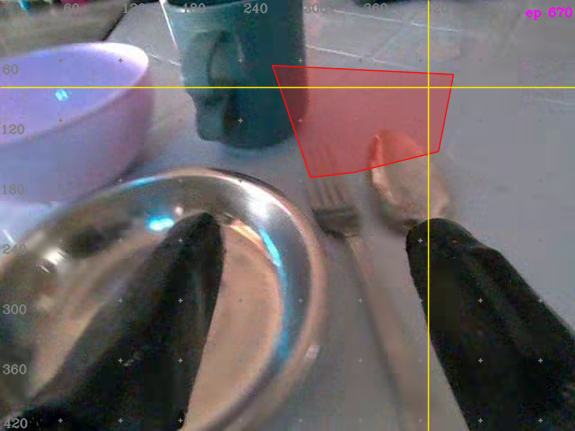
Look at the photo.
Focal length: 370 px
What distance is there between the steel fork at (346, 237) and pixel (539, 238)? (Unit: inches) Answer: 3.7 inches
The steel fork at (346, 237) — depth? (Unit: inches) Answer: 7.3 inches
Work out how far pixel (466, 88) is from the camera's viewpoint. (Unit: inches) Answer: 11.7 inches
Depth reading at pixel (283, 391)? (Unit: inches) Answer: 4.7 inches
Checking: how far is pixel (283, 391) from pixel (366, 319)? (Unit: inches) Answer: 2.0 inches
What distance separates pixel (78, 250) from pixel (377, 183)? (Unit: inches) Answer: 6.0 inches
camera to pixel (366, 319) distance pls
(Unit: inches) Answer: 6.0 inches
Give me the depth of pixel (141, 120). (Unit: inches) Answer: 8.5 inches
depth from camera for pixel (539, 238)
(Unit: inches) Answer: 7.1 inches
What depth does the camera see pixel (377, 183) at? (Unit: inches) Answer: 7.5 inches
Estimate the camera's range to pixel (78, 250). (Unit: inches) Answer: 7.0 inches
